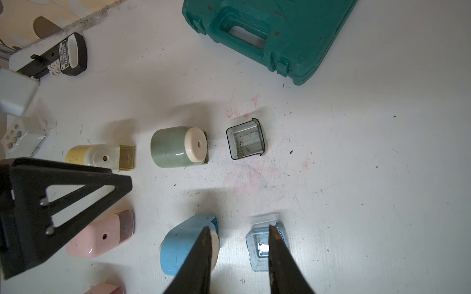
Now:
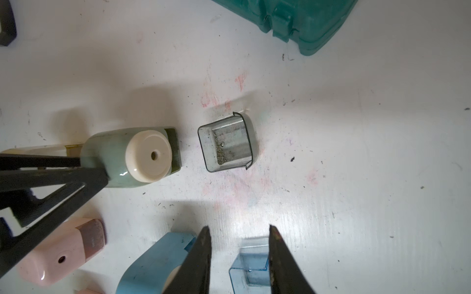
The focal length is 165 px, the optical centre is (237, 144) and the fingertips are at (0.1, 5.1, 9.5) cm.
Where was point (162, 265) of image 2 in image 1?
[197, 228]
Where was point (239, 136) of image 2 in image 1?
[253, 137]
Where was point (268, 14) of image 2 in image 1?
[275, 61]
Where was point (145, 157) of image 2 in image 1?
[195, 144]
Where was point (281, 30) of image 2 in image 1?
[282, 70]
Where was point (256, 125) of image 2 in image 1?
[266, 129]
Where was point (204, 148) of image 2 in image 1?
[229, 144]
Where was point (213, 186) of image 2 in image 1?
[233, 175]
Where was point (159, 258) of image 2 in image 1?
[193, 225]
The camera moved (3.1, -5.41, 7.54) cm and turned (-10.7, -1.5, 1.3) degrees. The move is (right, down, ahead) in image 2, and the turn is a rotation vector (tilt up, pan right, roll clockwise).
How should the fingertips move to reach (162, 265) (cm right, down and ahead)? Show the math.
Same point in image 1: (197, 228)
Lens distortion: small
Without the rotation = (197, 228) rotated by (10.7, 1.5, -1.3) degrees = (206, 193)
Parallax in y = 193 - 265 = -72 px
Pixels from centre = 193 - 144 = 49 px
Depth = (focal length × move down - pixels from centre × move ahead) / parallax = (165 × (-5.41) - 49 × 7.54) / (-72) = (-892.65 - 369.46) / (-72) = -1262.11 / (-72) = 17.5 cm
Right of the camera ≈ -8.0 cm
Down from the camera ≈ 12.0 cm
Offset = (right, down, depth) - fingertips = (-8.0, 12.0, 17.5) - (0.1, 5.1, 9.5) = (-8.1, 6.9, 8.0) cm
If I closed now, would that point be between the fingertips? no
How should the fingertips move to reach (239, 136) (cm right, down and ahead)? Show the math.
Same point in image 1: (253, 137)
Lens distortion: small
Without the rotation = (253, 137) rotated by (10.7, 1.5, -1.3) degrees = (257, 105)
Parallax in y = 105 - 136 = -31 px
Pixels from centre = 105 - 144 = -39 px
Depth = (focal length × move down - pixels from centre × move ahead) / parallax = (165 × (-5.41) - (-39) × 7.54) / (-31) = (-892.65 - (-294.06)) / (-31) = -598.59 / (-31) = 19.3 cm
Right of the camera = (x - centre x) × depth / focal length = (239 - 237) × 19.3 / 165 = 0.2 cm
Down from the camera = (y - centre y) × depth / focal length = (136 - 144) × 19.3 / 165 = -0.9 cm
Offset = (right, down, depth) - fingertips = (0.2, -0.9, 19.3) - (0.1, 5.1, 9.5) = (0.1, -6.0, 9.8) cm
If I closed now, would that point be between the fingertips? no
